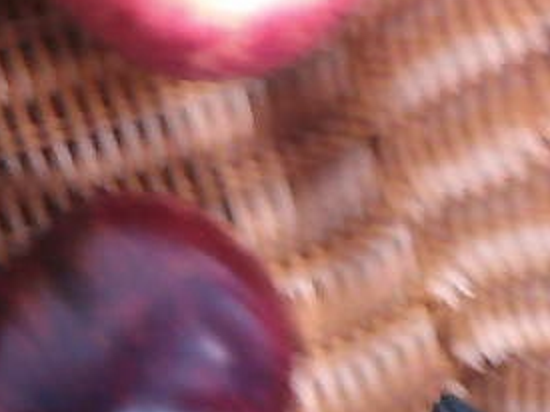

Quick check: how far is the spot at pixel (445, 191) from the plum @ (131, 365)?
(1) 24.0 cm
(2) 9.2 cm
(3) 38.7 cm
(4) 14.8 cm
(2) 9.2 cm
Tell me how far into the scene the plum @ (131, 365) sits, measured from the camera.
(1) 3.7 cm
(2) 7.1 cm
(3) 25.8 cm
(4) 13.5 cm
(4) 13.5 cm
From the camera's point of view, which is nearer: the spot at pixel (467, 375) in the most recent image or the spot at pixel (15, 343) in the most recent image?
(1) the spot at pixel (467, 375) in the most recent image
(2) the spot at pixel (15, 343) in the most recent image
(2) the spot at pixel (15, 343) in the most recent image
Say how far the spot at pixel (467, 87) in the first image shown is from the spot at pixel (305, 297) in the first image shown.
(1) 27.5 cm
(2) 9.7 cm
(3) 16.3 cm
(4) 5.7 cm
(4) 5.7 cm
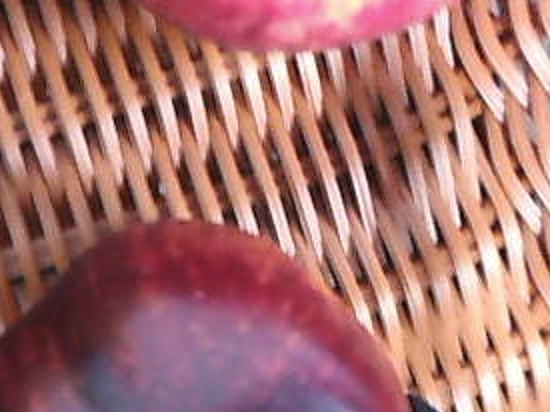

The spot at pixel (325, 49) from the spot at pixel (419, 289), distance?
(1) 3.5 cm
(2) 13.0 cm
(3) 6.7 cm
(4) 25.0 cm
(3) 6.7 cm
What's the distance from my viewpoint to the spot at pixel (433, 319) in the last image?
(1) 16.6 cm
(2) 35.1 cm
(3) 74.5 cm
(1) 16.6 cm
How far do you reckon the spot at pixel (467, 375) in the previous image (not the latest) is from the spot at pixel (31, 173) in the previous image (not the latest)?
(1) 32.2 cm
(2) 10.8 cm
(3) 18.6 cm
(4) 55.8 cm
(2) 10.8 cm
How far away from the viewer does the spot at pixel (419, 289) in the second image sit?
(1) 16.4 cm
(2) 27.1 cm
(1) 16.4 cm
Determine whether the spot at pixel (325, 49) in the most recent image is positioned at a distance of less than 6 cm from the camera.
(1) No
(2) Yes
(1) No
